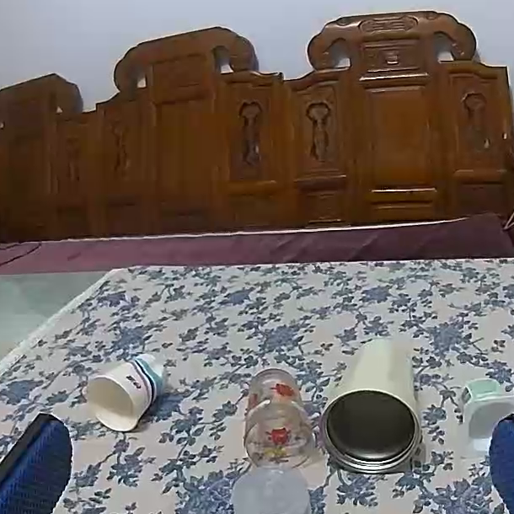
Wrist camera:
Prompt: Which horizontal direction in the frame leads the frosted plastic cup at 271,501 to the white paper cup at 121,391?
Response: Left.

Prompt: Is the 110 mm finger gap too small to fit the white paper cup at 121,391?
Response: No.

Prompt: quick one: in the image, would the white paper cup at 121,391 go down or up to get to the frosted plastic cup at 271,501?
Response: Down.

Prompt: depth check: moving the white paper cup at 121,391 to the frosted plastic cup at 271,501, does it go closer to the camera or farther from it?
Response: Closer.

